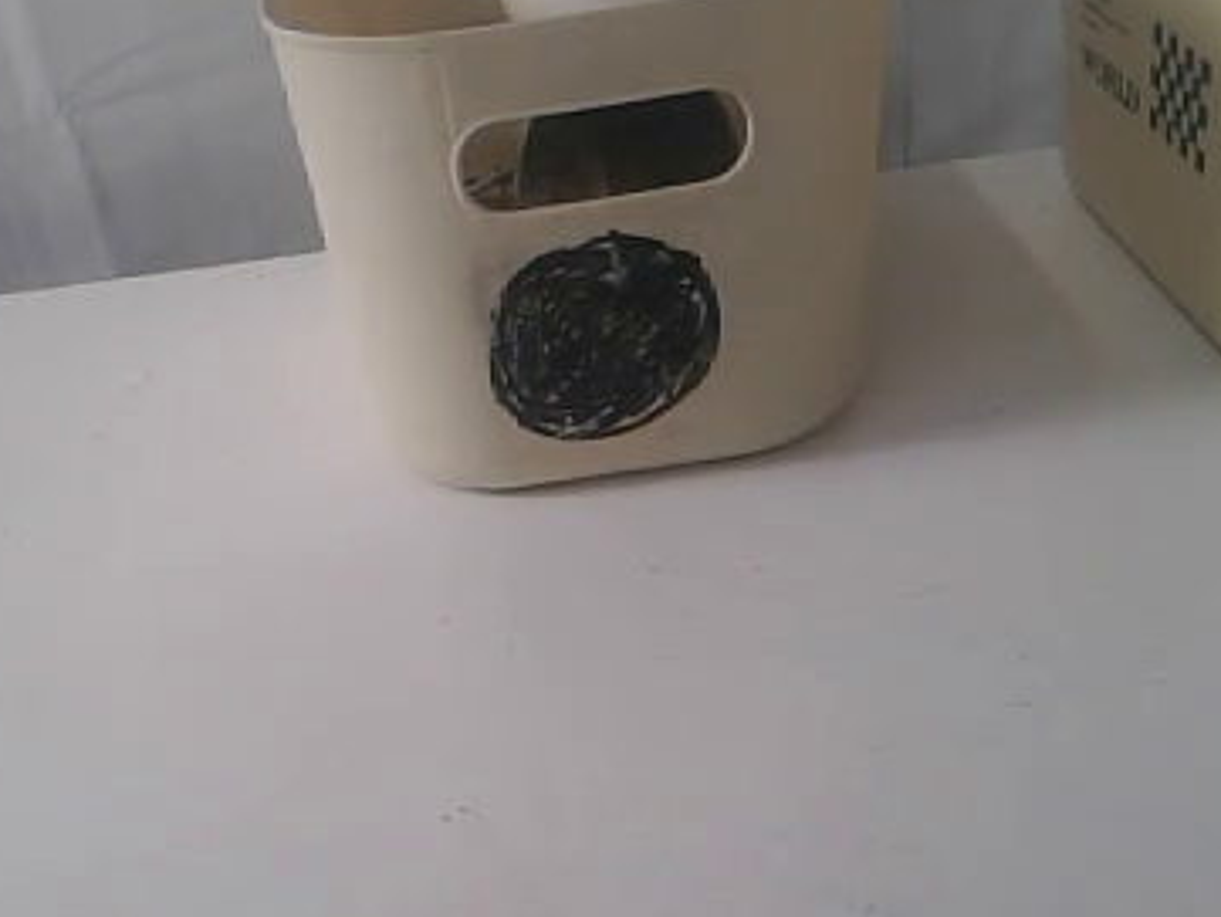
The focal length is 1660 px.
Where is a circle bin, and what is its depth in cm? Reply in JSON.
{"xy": [596, 221], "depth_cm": 45.0}
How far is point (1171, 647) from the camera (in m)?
0.41
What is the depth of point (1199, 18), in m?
0.48
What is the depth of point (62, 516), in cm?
55.0
